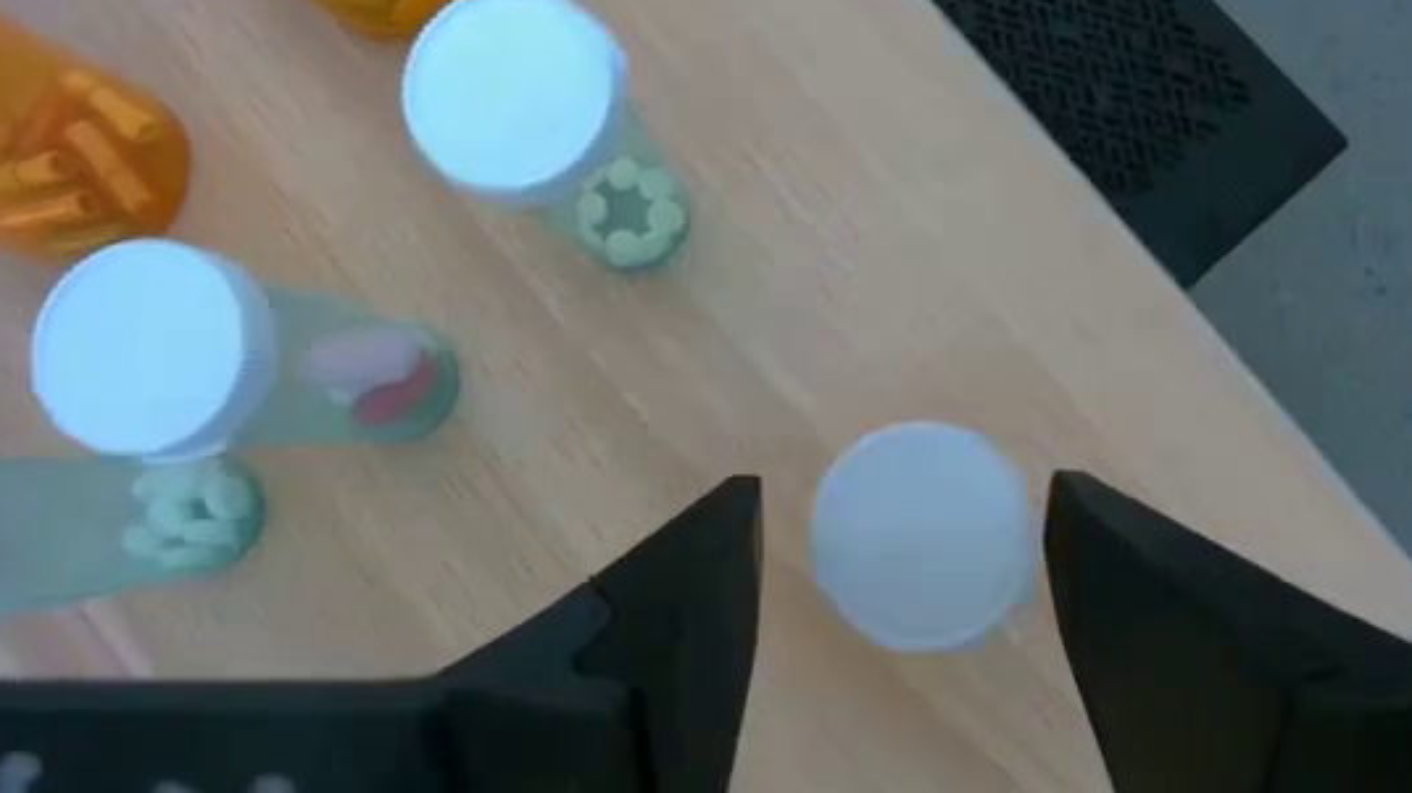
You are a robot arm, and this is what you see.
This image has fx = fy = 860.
Input: Is a leftward move in the image the correct choice for getting from the small orange bottle at x=82, y=148 to the white round cap at x=925, y=544?
Output: No
Input: A robot reported the small orange bottle at x=82, y=148 as the less distant object compared with the white round cap at x=925, y=544. Was that report accurate?
Output: No
Input: A puck slides from the white round cap at x=925, y=544 horizontally toward the right border of the image. Will it go over the image's central vertical line?
Output: No
Input: Which is nearer to bumping into the bottom border of the picture: the white round cap at x=925, y=544 or the small orange bottle at x=82, y=148?
Output: The white round cap
Input: In a NumPy image array indexed as img[row, col] with row 0 at the top, is the row index of the white round cap at x=925, y=544 smaller than that of the small orange bottle at x=82, y=148?
Output: No
